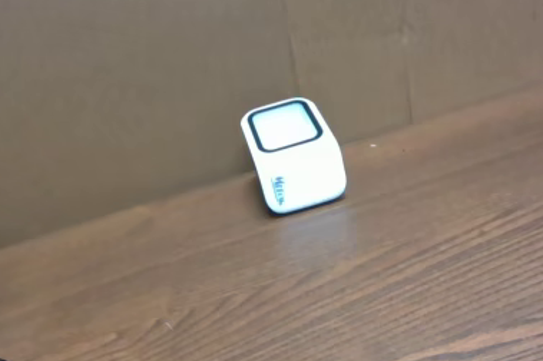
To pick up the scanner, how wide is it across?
About 3.6 inches.
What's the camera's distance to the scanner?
About 18.9 inches.
